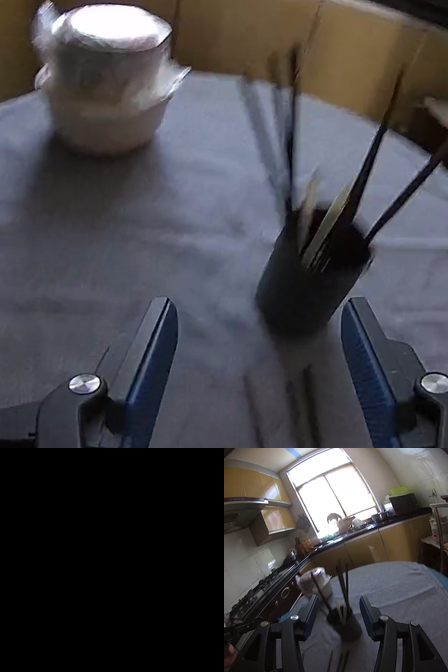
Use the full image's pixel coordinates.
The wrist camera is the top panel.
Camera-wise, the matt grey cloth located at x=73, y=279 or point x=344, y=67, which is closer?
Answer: Of the two, the matt grey cloth located at x=73, y=279 and point x=344, y=67, the one nearest the camera is the matt grey cloth located at x=73, y=279.
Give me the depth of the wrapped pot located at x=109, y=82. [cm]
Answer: The z-distance from the camera to the wrapped pot located at x=109, y=82 is 41.3 cm.
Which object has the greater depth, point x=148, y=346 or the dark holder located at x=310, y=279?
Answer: Of the two, point x=148, y=346 and the dark holder located at x=310, y=279, the farther is the dark holder located at x=310, y=279.
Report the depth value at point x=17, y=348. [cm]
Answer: The z-distance from the camera to point x=17, y=348 is 29.8 cm.
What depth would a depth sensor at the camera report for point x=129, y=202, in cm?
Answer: Looking through the camera, point x=129, y=202 is about 44.6 cm away.
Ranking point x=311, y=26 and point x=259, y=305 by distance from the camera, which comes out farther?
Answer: Of point x=311, y=26 and point x=259, y=305, the one with the larger depth is point x=311, y=26.
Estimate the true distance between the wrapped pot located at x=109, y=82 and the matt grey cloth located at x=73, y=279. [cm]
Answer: Going straight from the wrapped pot located at x=109, y=82 to the matt grey cloth located at x=73, y=279 covers 21.3 cm.
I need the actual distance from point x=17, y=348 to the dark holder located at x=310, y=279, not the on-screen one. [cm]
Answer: A string stretched from point x=17, y=348 to the dark holder located at x=310, y=279 would measure 24.9 cm.
